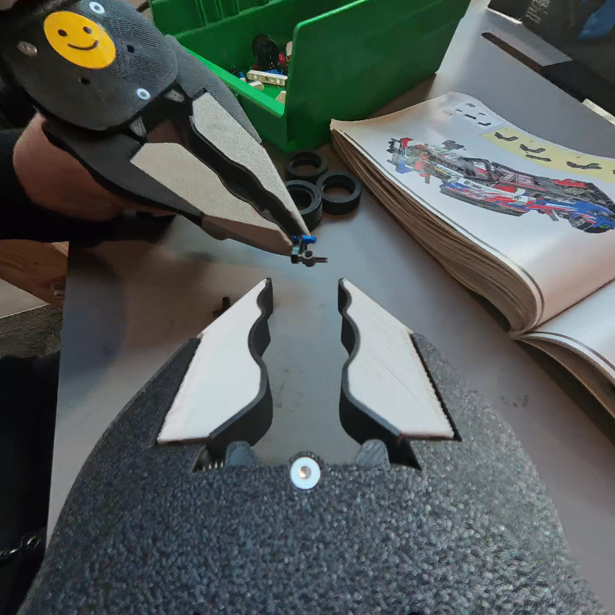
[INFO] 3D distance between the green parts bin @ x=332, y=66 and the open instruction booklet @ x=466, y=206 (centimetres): 16
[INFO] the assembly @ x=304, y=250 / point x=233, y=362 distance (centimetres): 11
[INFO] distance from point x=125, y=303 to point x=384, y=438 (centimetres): 21
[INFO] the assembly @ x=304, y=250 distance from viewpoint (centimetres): 17
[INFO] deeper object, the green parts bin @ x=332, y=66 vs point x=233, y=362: green parts bin @ x=332, y=66
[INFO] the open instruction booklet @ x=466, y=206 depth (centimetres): 20
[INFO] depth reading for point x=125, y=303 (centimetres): 20
